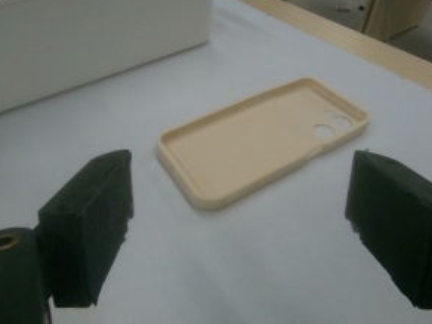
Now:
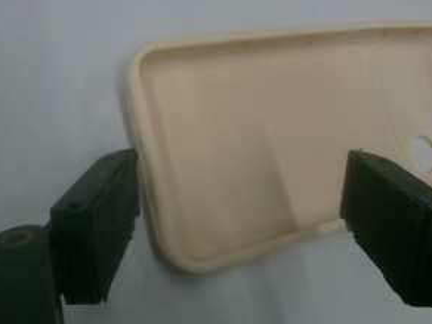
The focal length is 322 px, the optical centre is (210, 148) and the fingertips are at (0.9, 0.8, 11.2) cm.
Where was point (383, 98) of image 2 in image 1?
[288, 117]
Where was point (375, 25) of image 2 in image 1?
[265, 90]
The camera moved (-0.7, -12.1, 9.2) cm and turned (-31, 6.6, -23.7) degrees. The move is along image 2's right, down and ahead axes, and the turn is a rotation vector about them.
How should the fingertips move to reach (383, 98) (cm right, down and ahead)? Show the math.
In image 1: (288, 117)
Lens distortion: small
Corrected for the turn = (288, 117) rotated by (31, -6.6, 23.7) degrees = (308, -44)
Parallax in y = -44 - 98 = -142 px
Pixels from centre = -44 - 148 = -192 px
Depth = (focal length · move down - pixels from centre · move ahead) / parallax = (322 · (-12.1) - (-192) · 9.2) / (-142) = (-3896.2 - (-1766.4)) / (-142) = -2129.8 / (-142) = 15.0 cm
Right of the camera = (x - centre x) · depth / focal length = (383 - 210) · 15.0 / 322 = 8.1 cm
Down from the camera = (y - centre y) · depth / focal length = (98 - 148) · 15.0 / 322 = -2.3 cm
From the fingertips = (right, down, depth) - fingertips = (8.1, -2.3, 15.0) - (0.9, 0.8, 11.2) = (7.2, -3.1, 3.8) cm
Would the fingertips close on that exact spot? no
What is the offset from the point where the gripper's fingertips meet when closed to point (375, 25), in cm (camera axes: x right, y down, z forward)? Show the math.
In image 1: (265, 90)
Lens distortion: small
Corrected for the turn = (265, 90) rotated by (31, -6.6, 23.7) degrees = (303, -93)
Parallax in y = -93 - 25 = -118 px
Pixels from centre = -93 - 148 = -241 px
Depth = (focal length · move down - pixels from centre · move ahead) / parallax = (322 · (-12.1) - (-241) · 9.2) / (-118) = (-3896.2 - (-2217.2)) / (-118) = -1679 / (-118) = 14.2 cm
Right of the camera = (x - centre x) · depth / focal length = (375 - 210) · 14.2 / 322 = 7.3 cm
Down from the camera = (y - centre y) · depth / focal length = (25 - 148) · 14.2 / 322 = -5.4 cm
From the fingertips = (right, down, depth) - fingertips = (7.3, -5.4, 14.2) - (0.9, 0.8, 11.2) = (6.4, -6.2, 3.0) cm
Would the fingertips close on that exact spot? no
